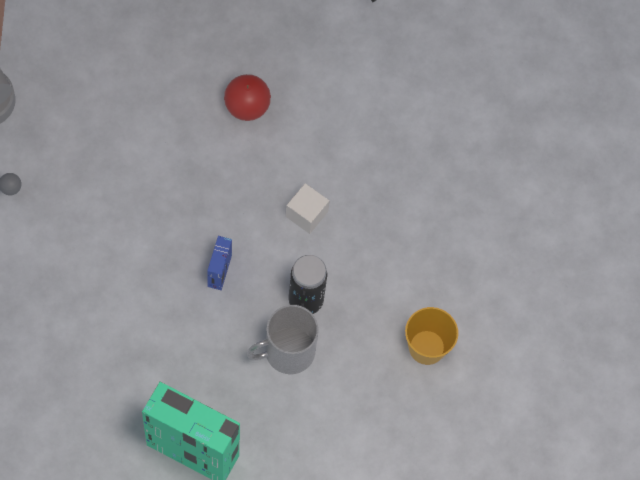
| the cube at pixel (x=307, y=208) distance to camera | 11 ft |
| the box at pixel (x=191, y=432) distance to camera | 10 ft |
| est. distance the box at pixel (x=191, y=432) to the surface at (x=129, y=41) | 3 ft |
